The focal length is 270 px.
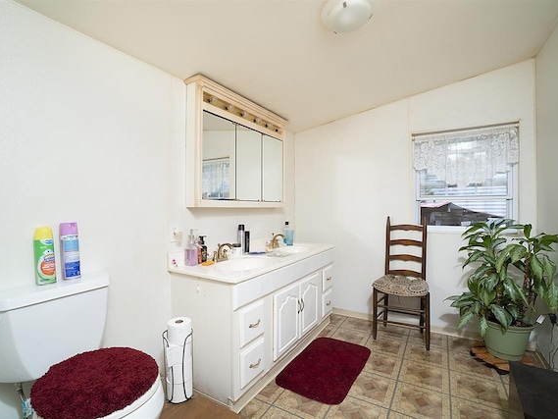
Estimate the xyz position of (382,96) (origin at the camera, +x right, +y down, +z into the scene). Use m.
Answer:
(1.00, -1.08, 2.54)

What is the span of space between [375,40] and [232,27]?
93cm

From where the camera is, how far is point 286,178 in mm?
3058

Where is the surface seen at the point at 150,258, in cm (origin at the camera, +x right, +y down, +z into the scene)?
(-80, 31, 166)

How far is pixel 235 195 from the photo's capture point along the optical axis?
2.19m

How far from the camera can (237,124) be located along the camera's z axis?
2194 millimetres

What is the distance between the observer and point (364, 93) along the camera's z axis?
2.43m

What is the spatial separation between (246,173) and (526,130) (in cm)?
238

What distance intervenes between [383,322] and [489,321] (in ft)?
2.65

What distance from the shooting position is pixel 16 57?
1.13m

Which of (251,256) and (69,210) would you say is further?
(251,256)

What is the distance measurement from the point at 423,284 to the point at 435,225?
24.1 inches

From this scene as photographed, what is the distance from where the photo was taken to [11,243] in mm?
1122

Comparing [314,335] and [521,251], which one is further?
[314,335]

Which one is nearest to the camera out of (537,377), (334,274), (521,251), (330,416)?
(537,377)

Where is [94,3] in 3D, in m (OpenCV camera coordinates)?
(-0.82, -0.91, 1.18)

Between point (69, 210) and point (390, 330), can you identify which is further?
point (390, 330)

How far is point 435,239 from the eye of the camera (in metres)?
2.52

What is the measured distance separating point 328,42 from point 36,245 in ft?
6.25

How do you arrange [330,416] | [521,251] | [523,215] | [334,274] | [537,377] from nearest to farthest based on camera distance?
[537,377], [330,416], [521,251], [523,215], [334,274]

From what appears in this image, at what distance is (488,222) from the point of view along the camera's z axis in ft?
7.85

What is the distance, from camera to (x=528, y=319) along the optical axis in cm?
214

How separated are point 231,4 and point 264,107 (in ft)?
3.76
